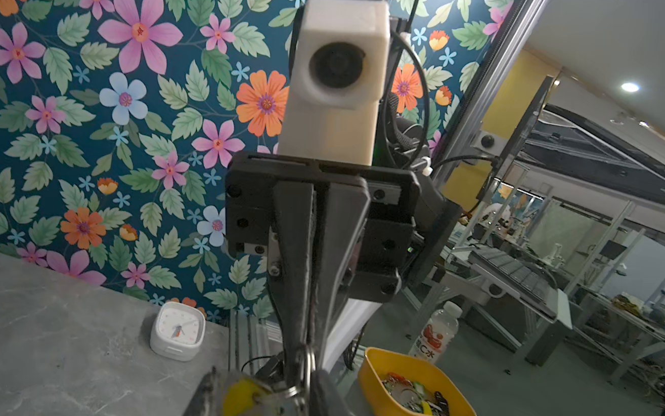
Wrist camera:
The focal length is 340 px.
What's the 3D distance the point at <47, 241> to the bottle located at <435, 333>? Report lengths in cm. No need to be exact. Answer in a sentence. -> A string stretched from the point at <47, 241> to the bottle located at <435, 333> would measure 94 centimeters.
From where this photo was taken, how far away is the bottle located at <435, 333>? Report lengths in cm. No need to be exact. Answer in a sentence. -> In camera coordinates, the bottle located at <435, 333> has a depth of 95 centimeters.
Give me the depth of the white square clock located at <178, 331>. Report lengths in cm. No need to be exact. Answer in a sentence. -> The white square clock located at <178, 331> has a depth from the camera of 58 centimeters.
